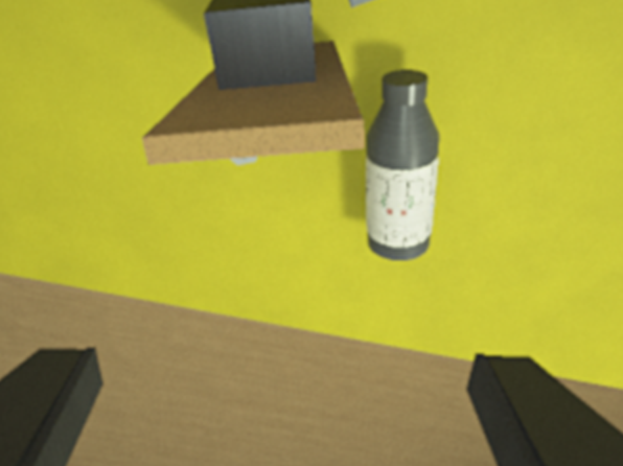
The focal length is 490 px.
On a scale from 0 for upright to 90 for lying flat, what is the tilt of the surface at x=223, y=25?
90 degrees
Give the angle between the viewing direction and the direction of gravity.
38 degrees
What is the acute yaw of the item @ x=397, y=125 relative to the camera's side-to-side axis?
86 degrees
